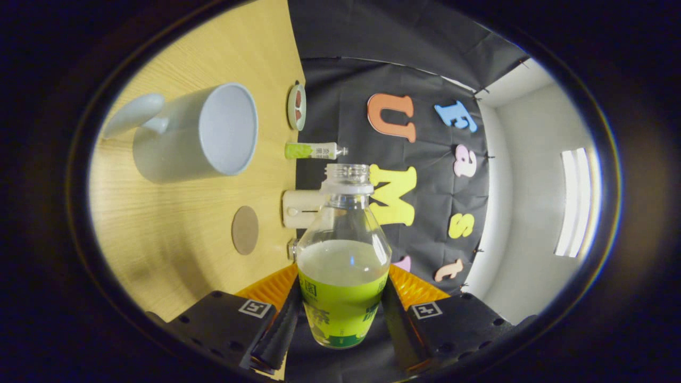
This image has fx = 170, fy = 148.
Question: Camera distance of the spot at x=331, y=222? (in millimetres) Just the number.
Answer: 99

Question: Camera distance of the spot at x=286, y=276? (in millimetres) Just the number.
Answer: 105

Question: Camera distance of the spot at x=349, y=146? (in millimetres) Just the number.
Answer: 784

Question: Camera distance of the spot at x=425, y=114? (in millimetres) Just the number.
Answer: 830

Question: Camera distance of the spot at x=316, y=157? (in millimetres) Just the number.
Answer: 542

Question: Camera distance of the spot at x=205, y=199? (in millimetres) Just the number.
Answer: 186

